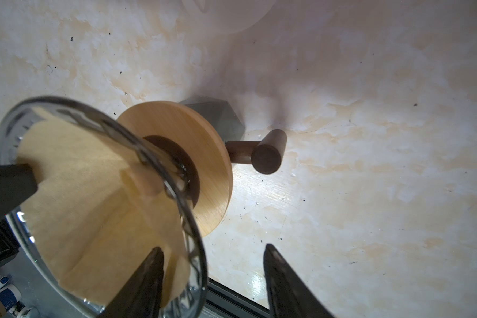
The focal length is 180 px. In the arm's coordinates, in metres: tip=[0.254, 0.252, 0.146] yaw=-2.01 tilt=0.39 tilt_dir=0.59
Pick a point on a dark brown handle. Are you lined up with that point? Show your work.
Dark brown handle: pixel (262, 154)
Going straight down, the gripper lands at: (211, 255)
Gap right in the picture ≈ 0.020 m
Gap up in the picture ≈ 0.042 m
Picture right, in the arm's axes = (cos(yaw), sin(yaw)) = (cos(-2.01), sin(-2.01)) = (-0.425, -0.905)
Picture up, in the arm's axes = (-sin(yaw), cos(yaw)) = (0.905, -0.425)
Move = gap right × picture right + gap up × picture up = 0.020 × (-0.425, -0.905) + 0.042 × (0.905, -0.425) = (0.030, -0.036) m
New position = tip + move = (0.254, 0.252) + (0.030, -0.036) = (0.284, 0.216) m
Length of the move = √(0.030² + (-0.036)²) = 0.047 m
Lined up (within 0.02 m)? 0.047 ≥ 0.02, so no
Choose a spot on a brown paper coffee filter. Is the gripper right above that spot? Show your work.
Brown paper coffee filter: pixel (96, 238)
Going straight down, the gripper lands at: (211, 255)
Gap right in the picture ≈ -0.067 m
Gap up in the picture ≈ 0.001 m
Picture right, in the arm's axes = (cos(yaw), sin(yaw)) = (cos(-2.01), sin(-2.01)) = (-0.425, -0.905)
Picture up, in the arm's axes = (-sin(yaw), cos(yaw)) = (0.905, -0.425)
Move = gap right × picture right + gap up × picture up = -0.067 × (-0.425, -0.905) + 0.001 × (0.905, -0.425) = (0.029, 0.060) m
New position = tip + move = (0.254, 0.252) + (0.029, 0.060) = (0.283, 0.312) m
Length of the move = √(0.029² + 0.060²) = 0.067 m
Lined up (within 0.02 m)? 0.067 ≥ 0.02, so no
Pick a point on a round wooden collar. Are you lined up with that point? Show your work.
Round wooden collar: pixel (167, 119)
Going straight down, the gripper lands at: (211, 255)
Gap right in the picture ≈ -0.038 m
Gap up in the picture ≈ 0.062 m
Picture right, in the arm's axes = (cos(yaw), sin(yaw)) = (cos(-2.01), sin(-2.01)) = (-0.425, -0.905)
Picture up, in the arm's axes = (-sin(yaw), cos(yaw)) = (0.905, -0.425)
Move = gap right × picture right + gap up × picture up = -0.038 × (-0.425, -0.905) + 0.062 × (0.905, -0.425) = (0.072, 0.008) m
New position = tip + move = (0.254, 0.252) + (0.072, 0.008) = (0.326, 0.260) m
Length of the move = √(0.072² + 0.008²) = 0.072 m
Lined up (within 0.02 m)? 0.072 ≥ 0.02, so no
